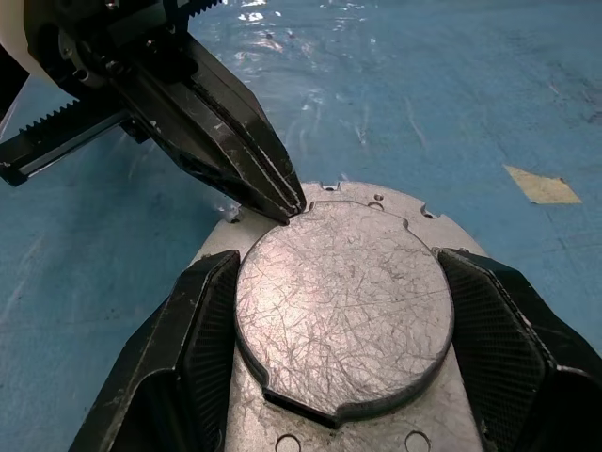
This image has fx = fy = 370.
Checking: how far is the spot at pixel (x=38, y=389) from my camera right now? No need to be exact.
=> ~5 in
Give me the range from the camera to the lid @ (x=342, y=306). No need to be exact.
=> ~3 in
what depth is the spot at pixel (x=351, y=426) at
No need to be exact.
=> ~3 in
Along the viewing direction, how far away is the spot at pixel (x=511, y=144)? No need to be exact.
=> ~8 in
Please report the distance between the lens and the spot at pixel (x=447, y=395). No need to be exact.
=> ~3 in
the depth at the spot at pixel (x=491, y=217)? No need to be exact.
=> ~7 in
